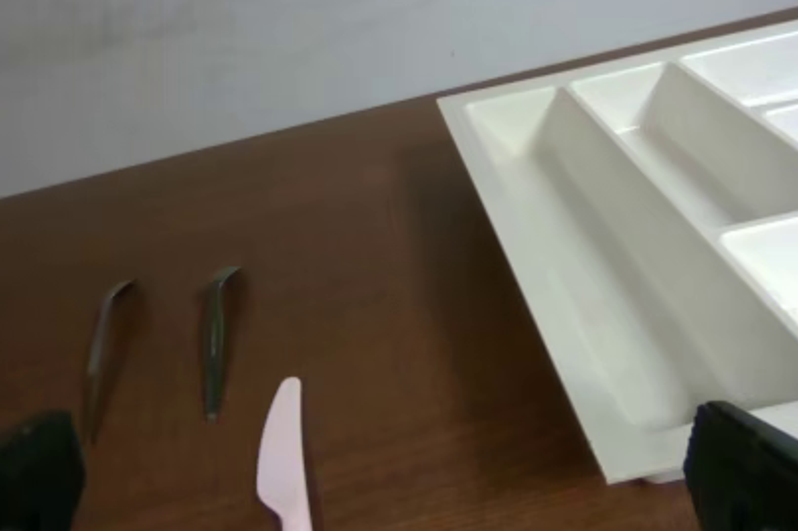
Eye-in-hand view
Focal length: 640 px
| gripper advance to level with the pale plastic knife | 13.7 cm |
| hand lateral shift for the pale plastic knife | 4.9 cm left |
